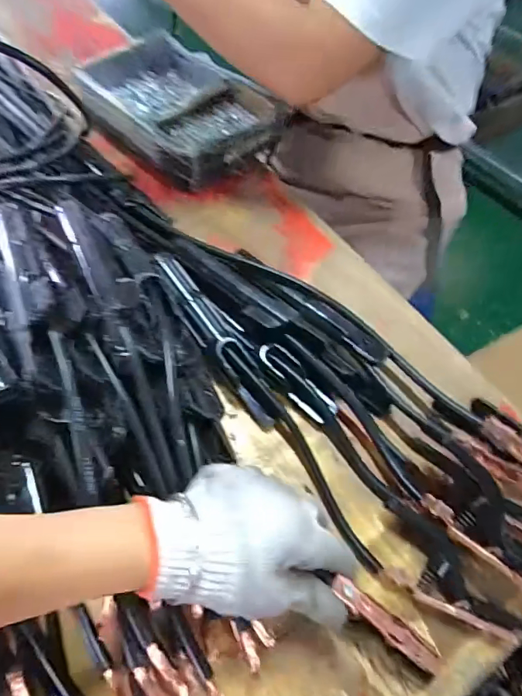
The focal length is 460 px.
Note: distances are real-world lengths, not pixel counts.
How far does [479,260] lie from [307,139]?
1516 millimetres

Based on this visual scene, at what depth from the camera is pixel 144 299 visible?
0.37 meters

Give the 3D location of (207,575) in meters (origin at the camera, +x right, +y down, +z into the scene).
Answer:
(-0.030, 0.127, 0.255)

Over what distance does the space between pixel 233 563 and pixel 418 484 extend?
19.0 centimetres

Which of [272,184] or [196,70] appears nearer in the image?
[272,184]

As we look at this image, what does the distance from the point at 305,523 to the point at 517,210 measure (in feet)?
6.22

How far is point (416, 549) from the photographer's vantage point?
1.184 feet

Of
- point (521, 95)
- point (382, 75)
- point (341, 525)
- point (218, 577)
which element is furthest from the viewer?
point (521, 95)

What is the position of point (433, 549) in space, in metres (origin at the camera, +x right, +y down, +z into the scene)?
(0.132, 0.154, 0.351)

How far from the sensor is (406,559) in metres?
0.36

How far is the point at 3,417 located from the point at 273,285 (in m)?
0.27

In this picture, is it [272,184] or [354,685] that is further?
[272,184]

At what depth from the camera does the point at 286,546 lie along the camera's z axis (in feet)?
0.89

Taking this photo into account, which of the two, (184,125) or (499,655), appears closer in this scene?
(499,655)

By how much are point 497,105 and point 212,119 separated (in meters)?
2.06

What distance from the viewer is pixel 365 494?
38.4 cm

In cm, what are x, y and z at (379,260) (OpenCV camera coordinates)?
(18.8, -13.9, 72.4)

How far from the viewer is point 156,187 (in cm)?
56.4

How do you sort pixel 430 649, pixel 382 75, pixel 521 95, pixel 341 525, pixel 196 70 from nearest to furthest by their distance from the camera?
pixel 430 649
pixel 341 525
pixel 382 75
pixel 196 70
pixel 521 95

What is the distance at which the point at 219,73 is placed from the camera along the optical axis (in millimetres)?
634

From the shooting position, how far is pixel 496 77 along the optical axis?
6.877 ft

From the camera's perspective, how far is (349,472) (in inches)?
15.45

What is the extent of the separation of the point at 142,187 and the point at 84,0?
0.58m
